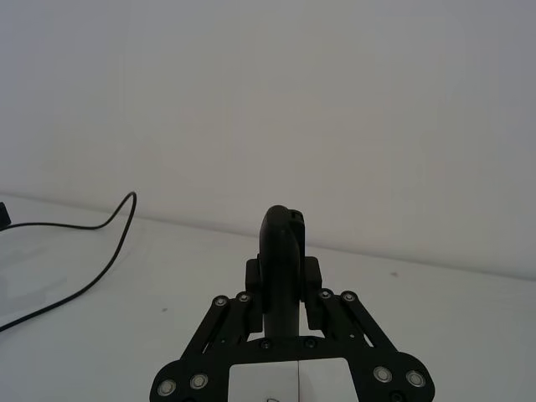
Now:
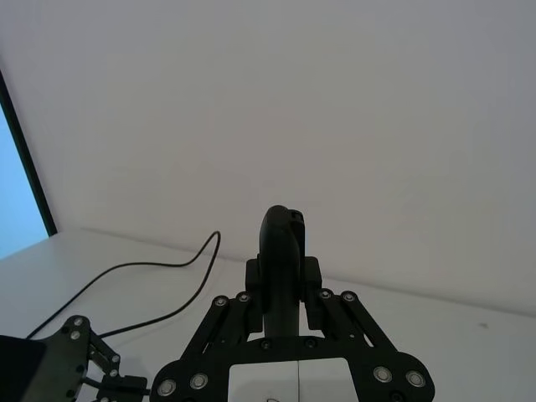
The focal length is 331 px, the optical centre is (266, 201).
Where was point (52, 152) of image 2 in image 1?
out of view
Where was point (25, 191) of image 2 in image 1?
out of view
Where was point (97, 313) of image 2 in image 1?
out of view
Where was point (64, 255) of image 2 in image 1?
out of view
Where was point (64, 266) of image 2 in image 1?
out of view
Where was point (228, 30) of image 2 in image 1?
out of view
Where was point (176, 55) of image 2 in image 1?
out of view
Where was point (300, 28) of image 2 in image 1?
out of view
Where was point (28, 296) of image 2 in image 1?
out of view
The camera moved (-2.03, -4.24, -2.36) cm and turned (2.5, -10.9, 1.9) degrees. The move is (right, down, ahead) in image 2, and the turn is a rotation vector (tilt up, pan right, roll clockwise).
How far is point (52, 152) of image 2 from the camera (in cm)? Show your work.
In image 1: out of view, so can't triangulate
Estimated depth: about 75.9 cm
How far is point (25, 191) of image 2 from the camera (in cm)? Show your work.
In image 1: out of view, so can't triangulate
Estimated depth: about 95.6 cm
